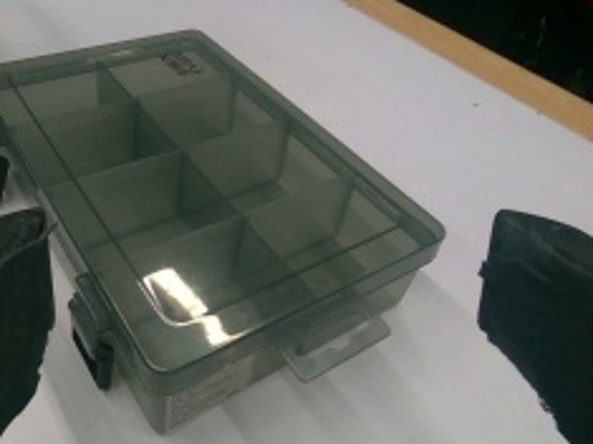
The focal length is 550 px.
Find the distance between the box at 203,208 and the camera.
24.3 cm
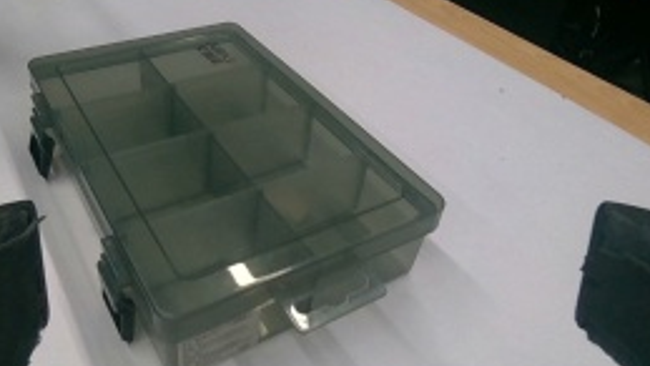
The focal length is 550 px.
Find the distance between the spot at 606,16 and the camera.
163.5 cm
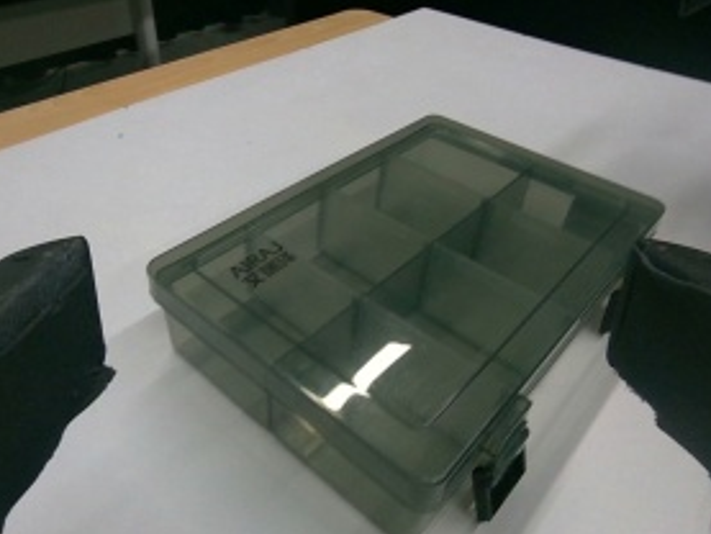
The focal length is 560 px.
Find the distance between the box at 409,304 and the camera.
25.1 cm
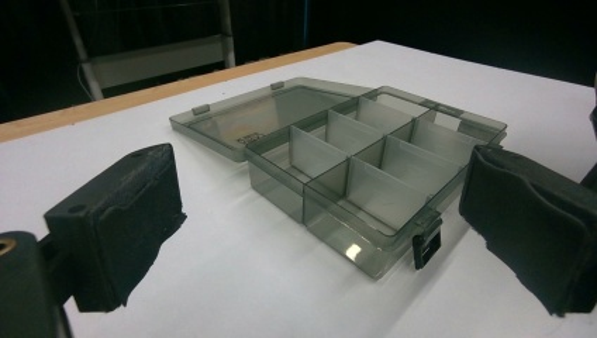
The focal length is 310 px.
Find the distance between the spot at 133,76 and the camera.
144.3 cm
